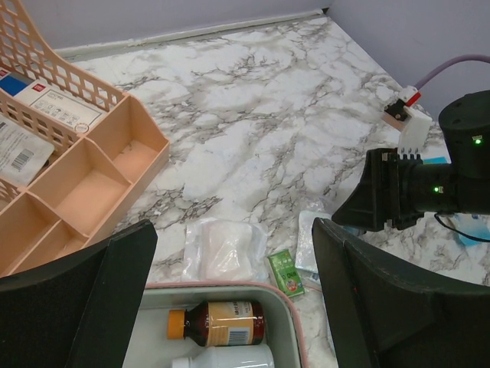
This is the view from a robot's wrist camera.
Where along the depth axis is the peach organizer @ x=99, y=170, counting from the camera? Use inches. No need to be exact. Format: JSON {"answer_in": 15}
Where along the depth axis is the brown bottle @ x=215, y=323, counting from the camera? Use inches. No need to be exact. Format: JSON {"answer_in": 12}
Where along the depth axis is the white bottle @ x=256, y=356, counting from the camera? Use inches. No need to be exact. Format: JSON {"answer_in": 12}
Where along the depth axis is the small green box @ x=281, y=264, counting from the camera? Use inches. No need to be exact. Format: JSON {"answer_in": 15}
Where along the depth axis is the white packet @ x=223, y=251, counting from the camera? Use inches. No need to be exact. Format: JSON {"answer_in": 15}
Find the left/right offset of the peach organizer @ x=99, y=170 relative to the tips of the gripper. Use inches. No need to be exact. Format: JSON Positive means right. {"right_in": -7}
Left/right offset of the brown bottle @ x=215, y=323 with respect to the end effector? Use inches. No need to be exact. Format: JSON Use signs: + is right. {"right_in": -1}
